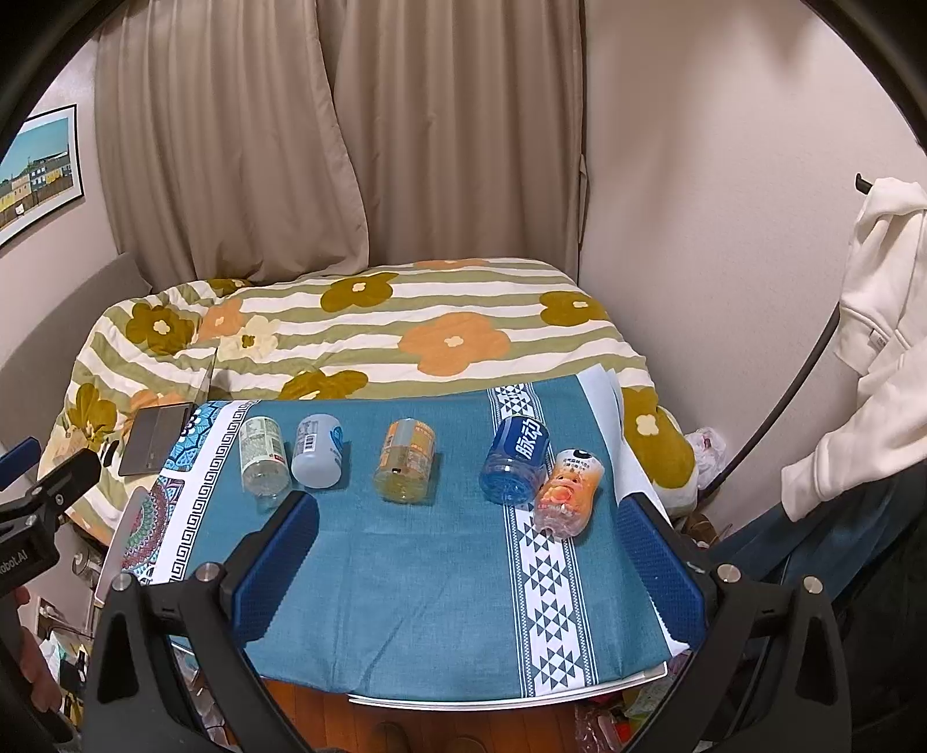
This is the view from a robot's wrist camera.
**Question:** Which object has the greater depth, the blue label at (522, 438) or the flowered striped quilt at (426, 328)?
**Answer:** The flowered striped quilt.

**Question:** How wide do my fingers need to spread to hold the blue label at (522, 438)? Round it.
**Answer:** About 6 centimeters.

